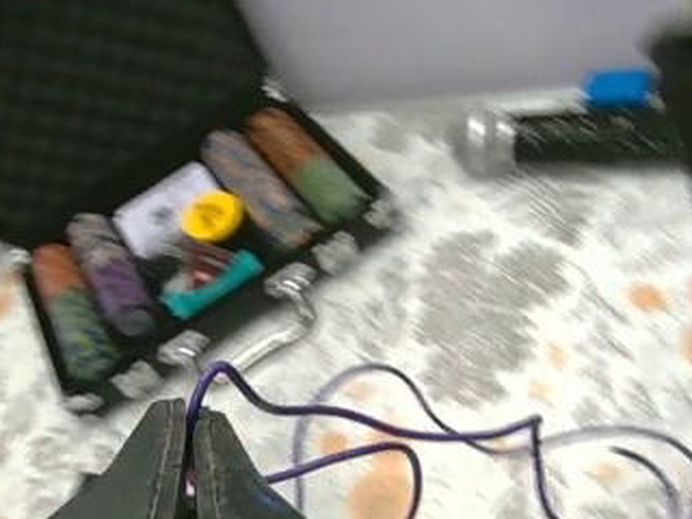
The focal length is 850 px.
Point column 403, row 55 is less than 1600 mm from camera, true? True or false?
true
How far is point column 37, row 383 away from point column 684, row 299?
about 493 mm
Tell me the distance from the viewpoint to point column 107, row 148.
about 766 mm
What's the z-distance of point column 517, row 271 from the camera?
about 624 mm
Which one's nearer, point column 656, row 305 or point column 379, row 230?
point column 656, row 305
